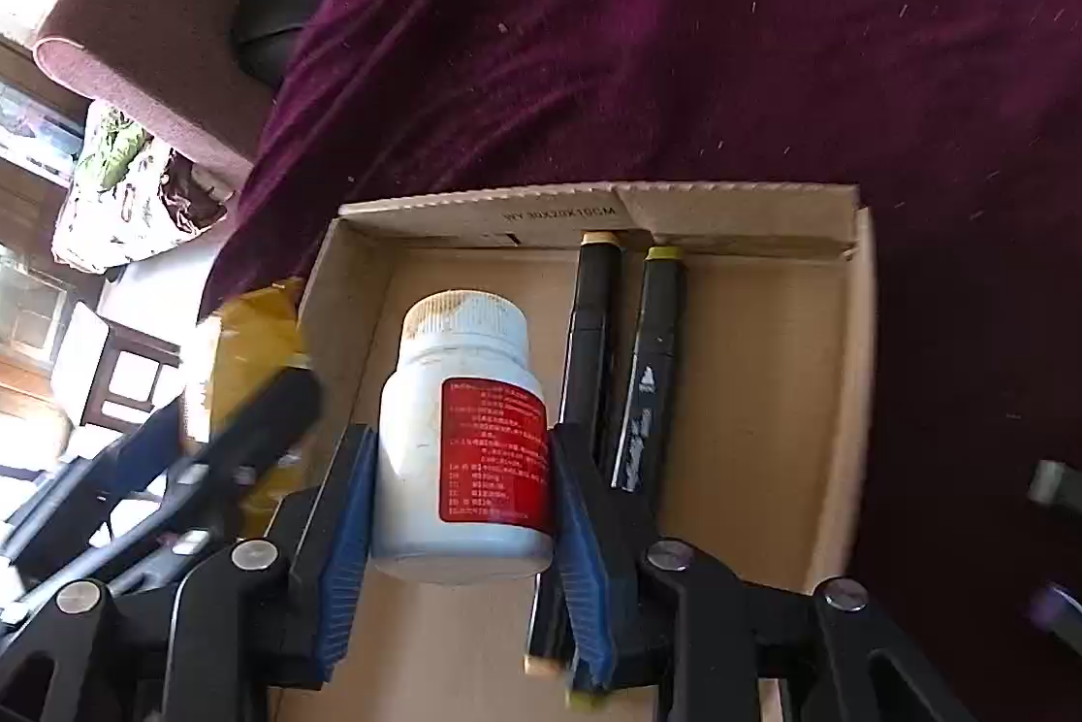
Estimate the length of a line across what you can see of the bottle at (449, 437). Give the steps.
True size ≈ 3.0 cm
Endpoints: (378, 437), (546, 437)
Size in pixels = 546 − 378 = 168 px
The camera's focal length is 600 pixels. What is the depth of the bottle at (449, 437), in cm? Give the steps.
Distance from the camera = focal length × true size / size in pixels = 600 × 3.0 / 168 = 10.7 cm
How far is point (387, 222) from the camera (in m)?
0.233
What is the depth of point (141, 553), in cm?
11.9
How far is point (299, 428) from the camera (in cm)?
15.9
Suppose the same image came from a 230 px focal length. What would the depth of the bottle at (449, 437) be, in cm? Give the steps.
Distance from the camera = focal length × true size / size in pixels = 230 × 3.0 / 168 = 4.1 cm
